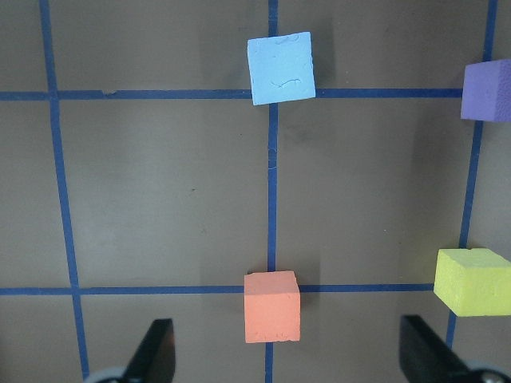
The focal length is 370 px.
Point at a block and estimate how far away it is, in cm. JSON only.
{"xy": [272, 293], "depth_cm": 40.1}
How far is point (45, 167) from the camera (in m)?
0.423
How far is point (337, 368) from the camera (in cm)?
48.9
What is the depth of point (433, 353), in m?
0.116
